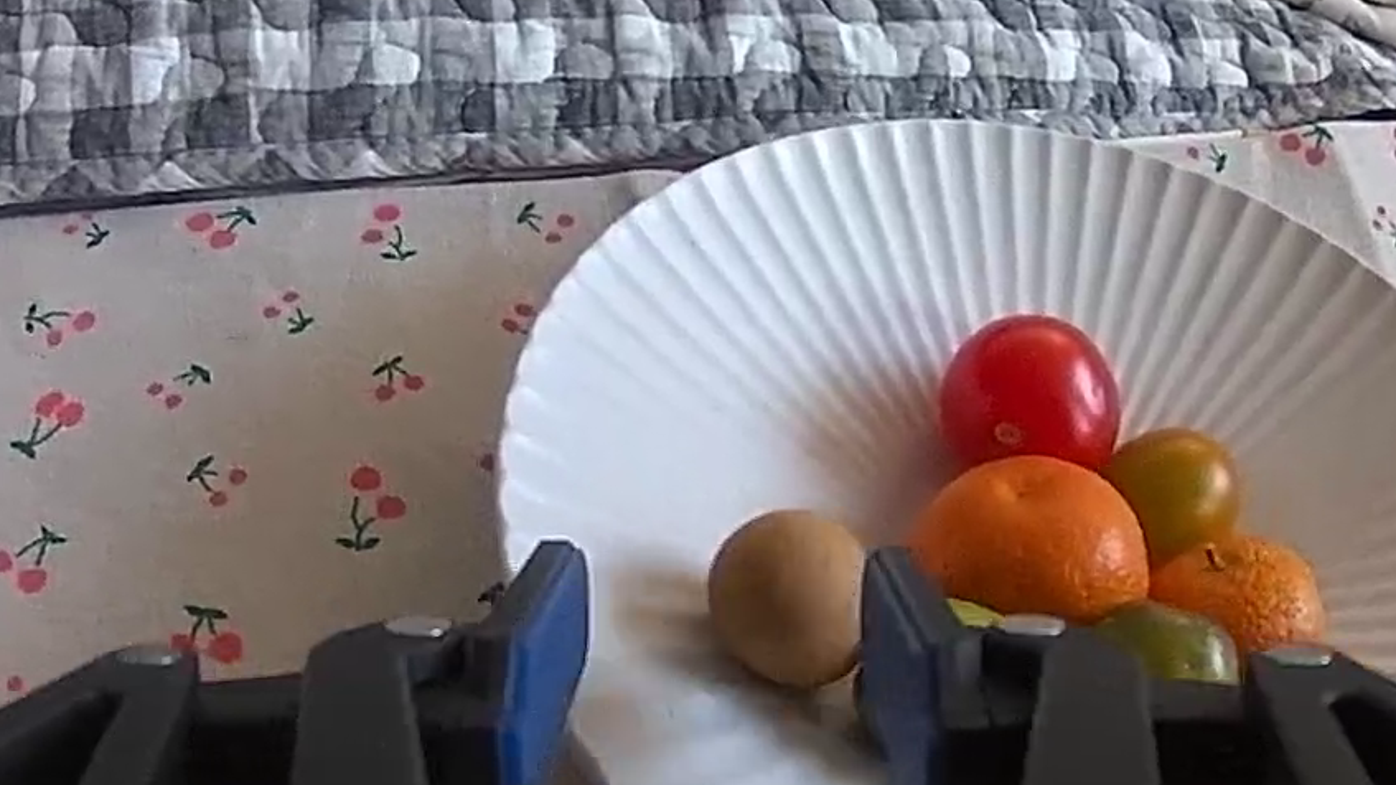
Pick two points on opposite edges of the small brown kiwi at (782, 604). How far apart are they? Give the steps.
Physical span ~ 2.7 cm
Edge pixels: (777, 684), (790, 509)
Apparent span = sqrt((790 - 777)**2 + (684 - 509)**2) = 175 px
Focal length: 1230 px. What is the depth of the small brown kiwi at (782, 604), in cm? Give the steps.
Depth = focal length * physical span / apparent span = 1230 * 2.7 / 175 = 19.0 cm
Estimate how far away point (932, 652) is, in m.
0.105
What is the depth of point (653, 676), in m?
0.176
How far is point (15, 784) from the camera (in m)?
0.075
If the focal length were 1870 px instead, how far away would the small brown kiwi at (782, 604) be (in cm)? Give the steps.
Depth = focal length * physical span / apparent span = 1870 * 2.7 / 175 = 28.9 cm
